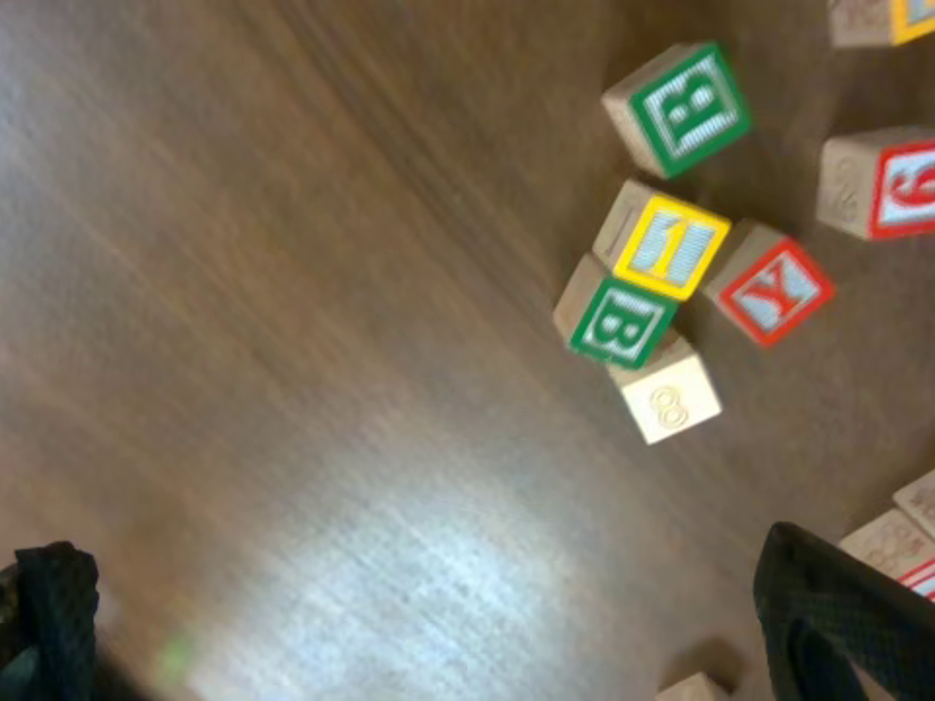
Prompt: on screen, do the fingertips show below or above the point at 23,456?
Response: below

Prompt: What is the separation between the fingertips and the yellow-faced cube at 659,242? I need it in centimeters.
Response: 16.3

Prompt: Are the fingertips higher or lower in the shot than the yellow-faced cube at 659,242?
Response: lower

